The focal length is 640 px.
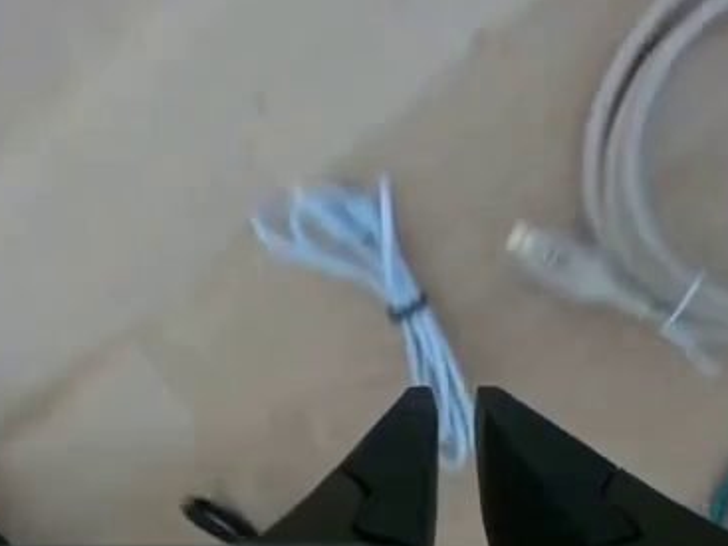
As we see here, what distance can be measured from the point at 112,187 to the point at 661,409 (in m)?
0.238

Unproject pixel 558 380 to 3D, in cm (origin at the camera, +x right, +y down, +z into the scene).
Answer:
(7.5, 4.1, 24.3)

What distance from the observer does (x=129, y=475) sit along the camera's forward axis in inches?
11.58

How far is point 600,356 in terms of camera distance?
238mm

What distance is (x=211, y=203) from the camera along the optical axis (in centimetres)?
26.5

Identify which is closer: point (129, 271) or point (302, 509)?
point (302, 509)

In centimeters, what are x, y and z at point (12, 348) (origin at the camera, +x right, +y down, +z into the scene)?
(-16.1, 3.5, 29.8)

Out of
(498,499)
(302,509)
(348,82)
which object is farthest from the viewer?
(348,82)

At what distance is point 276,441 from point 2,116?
7.16 inches

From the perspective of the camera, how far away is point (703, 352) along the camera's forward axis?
229mm

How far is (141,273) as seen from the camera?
0.910 ft

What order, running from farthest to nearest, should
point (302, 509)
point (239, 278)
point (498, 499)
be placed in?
point (239, 278)
point (498, 499)
point (302, 509)

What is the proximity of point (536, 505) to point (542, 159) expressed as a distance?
181mm

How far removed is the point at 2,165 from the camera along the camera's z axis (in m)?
0.285

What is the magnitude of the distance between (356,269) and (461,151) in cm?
6.0

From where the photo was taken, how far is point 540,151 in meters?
0.233

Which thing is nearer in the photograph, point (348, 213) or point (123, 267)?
point (348, 213)

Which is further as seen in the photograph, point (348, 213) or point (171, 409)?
point (171, 409)

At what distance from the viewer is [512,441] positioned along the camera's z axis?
0.268 ft

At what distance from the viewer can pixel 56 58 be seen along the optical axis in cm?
27.1

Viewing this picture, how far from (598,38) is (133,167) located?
187mm

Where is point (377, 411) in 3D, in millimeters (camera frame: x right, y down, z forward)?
(6, 57, 262)

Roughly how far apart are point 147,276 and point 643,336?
0.662ft
